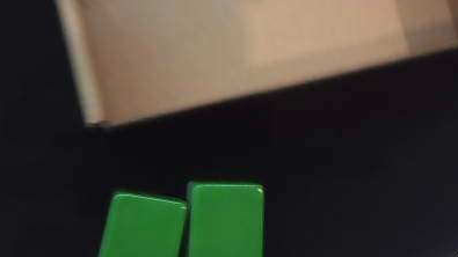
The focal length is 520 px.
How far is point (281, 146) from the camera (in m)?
0.26
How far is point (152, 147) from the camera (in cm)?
25.1
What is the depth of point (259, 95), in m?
0.26
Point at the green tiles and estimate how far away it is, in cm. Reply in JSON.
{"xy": [224, 232], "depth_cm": 22.9}
